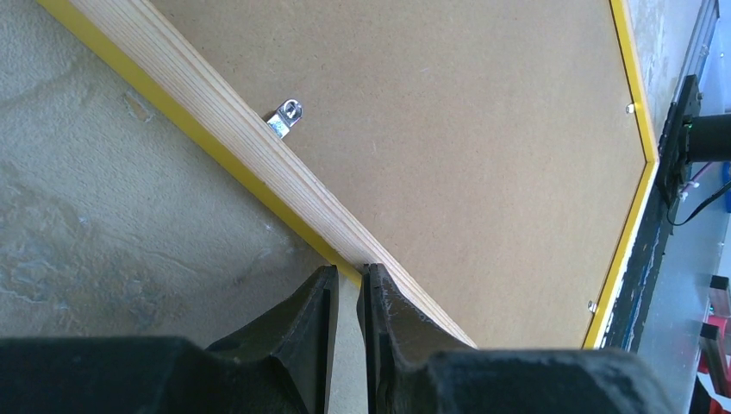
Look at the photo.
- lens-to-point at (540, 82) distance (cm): 24.6
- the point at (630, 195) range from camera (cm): 39.1
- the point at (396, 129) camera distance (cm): 16.6
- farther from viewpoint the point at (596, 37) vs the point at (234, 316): point at (596, 37)
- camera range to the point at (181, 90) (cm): 10.1
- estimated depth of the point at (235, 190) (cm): 12.9
